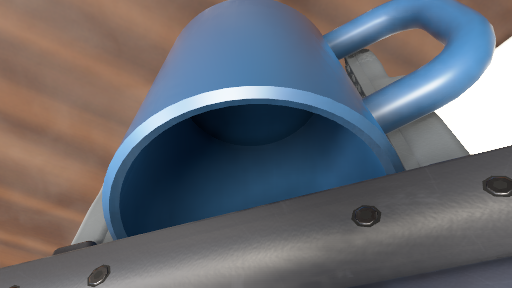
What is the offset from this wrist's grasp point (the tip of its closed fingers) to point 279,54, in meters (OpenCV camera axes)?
(0.005, -0.004, -0.067)

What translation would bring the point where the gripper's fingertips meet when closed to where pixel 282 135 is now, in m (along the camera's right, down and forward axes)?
(0.012, 0.014, 0.019)

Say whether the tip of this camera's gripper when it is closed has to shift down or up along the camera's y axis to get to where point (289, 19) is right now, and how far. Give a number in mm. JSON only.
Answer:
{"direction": "up", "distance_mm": 23}

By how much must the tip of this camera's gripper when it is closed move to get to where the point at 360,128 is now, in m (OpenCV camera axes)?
(0.021, 0.014, -0.078)

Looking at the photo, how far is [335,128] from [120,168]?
86mm

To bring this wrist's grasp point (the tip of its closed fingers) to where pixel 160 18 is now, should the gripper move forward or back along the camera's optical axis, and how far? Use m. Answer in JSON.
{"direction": "forward", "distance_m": 0.043}

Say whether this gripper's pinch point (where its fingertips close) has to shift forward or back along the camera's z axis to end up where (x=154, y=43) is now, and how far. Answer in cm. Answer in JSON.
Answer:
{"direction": "forward", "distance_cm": 5.1}

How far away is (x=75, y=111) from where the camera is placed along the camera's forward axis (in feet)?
0.756

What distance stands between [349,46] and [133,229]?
93mm

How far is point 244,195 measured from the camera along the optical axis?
0.149 meters

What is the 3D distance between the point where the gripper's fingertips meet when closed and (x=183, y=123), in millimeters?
34

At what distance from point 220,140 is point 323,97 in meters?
0.105

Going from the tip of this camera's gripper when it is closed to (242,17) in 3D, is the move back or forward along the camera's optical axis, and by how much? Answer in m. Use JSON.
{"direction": "back", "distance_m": 0.040}

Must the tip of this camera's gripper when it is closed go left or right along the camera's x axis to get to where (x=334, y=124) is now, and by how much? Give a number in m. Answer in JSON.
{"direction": "right", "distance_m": 0.030}

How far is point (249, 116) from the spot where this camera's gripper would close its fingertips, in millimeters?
14

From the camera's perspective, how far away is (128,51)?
208 millimetres

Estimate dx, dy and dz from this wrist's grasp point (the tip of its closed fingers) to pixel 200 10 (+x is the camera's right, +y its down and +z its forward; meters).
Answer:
(-0.031, -0.053, 0.040)

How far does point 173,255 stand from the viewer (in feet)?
0.221

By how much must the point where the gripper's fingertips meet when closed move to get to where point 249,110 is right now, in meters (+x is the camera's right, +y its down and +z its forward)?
(-0.004, 0.003, 0.011)

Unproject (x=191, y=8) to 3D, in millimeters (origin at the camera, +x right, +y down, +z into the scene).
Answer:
(-34, -72, 195)
